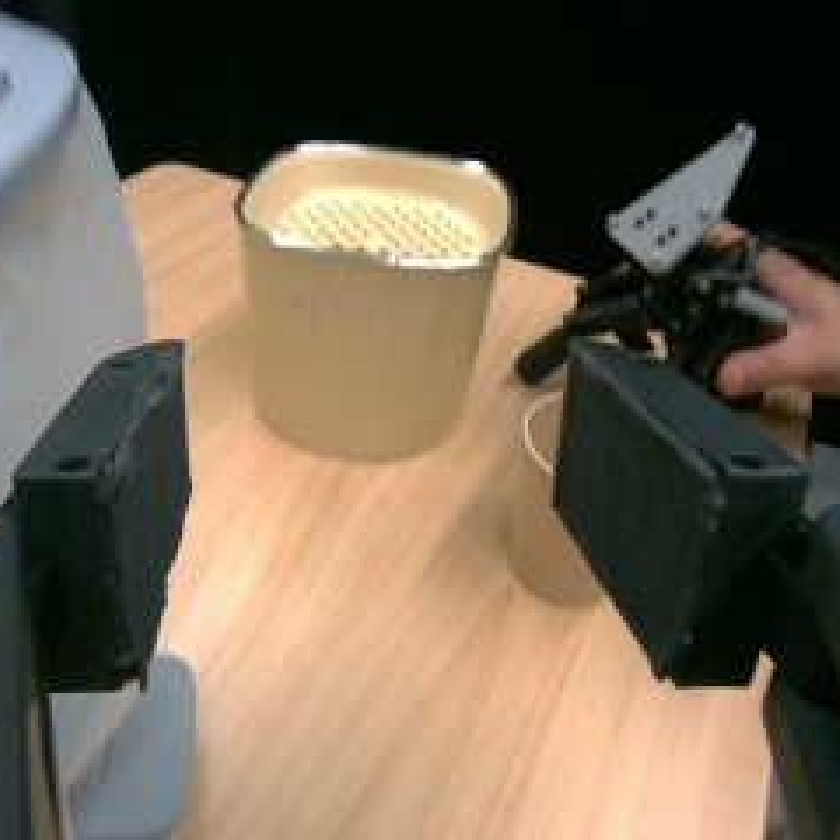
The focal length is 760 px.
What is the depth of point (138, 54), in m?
1.517
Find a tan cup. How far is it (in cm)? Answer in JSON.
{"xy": [372, 222], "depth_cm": 43.8}
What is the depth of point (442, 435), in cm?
44.5
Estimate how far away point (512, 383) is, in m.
0.507
